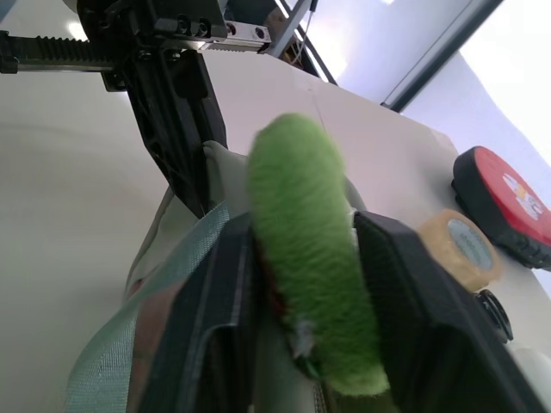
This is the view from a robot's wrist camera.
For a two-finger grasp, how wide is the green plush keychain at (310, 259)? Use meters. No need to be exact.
approx. 0.02 meters
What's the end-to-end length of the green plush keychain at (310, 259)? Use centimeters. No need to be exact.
approx. 7 centimeters
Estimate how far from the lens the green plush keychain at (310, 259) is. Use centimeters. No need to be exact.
approx. 7 centimeters
